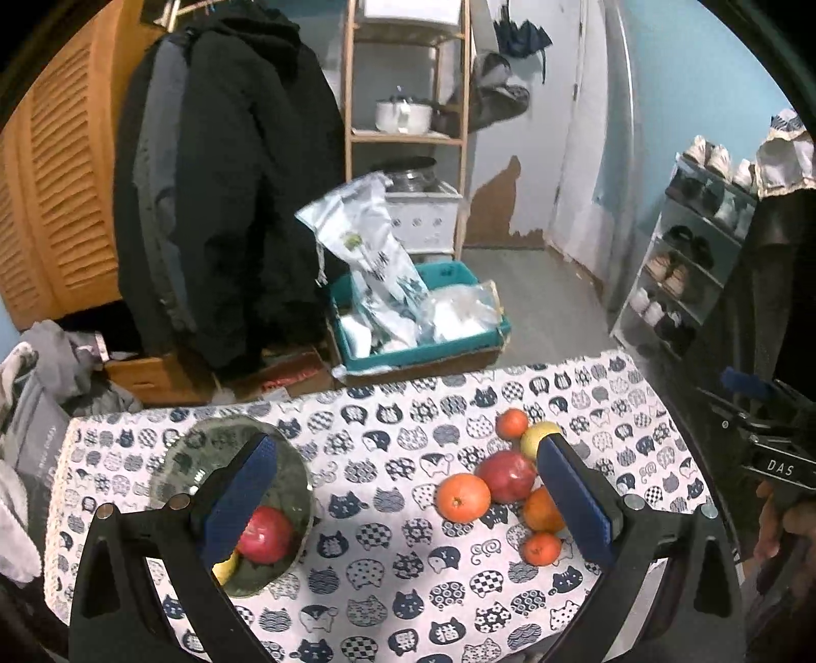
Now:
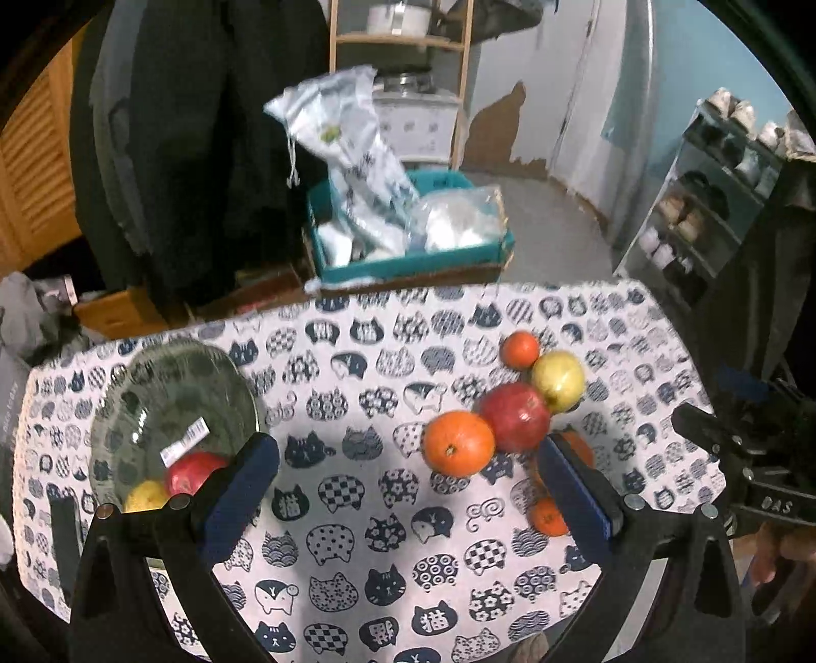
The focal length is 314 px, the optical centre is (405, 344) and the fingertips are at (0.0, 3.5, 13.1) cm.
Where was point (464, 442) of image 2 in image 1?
[466, 495]
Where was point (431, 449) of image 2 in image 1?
[442, 502]
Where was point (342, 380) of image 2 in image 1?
[372, 452]
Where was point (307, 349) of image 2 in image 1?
[343, 428]
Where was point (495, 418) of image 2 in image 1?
[491, 477]
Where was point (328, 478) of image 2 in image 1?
[363, 525]
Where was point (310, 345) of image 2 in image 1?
[345, 425]
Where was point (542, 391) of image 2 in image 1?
[529, 455]
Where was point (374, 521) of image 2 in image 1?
[399, 557]
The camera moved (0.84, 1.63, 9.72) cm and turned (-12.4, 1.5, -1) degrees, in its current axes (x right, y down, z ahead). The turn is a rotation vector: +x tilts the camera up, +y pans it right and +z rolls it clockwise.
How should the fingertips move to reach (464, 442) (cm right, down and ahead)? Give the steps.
In image 1: (466, 495)
Lens distortion: too large to triangulate
Depth by eye ~ 25.1 cm
Right of the camera ~ 4.9 cm
Down from the camera ~ 8.3 cm
From the fingertips = (right, down, depth) - fingertips = (4.9, 8.3, 25.1) - (0.0, 3.5, 13.1) = (4.9, 4.8, 12.0) cm
If I closed now, would that point be between the fingertips? no
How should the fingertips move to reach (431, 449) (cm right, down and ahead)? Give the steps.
In image 1: (442, 502)
Lens distortion: too large to triangulate
Depth by eye ~ 26.2 cm
Right of the camera ~ 2.3 cm
Down from the camera ~ 9.2 cm
From the fingertips = (right, down, depth) - fingertips = (2.3, 9.2, 26.2) - (0.0, 3.5, 13.1) = (2.3, 5.7, 13.1) cm
If I closed now, would that point be between the fingertips? no
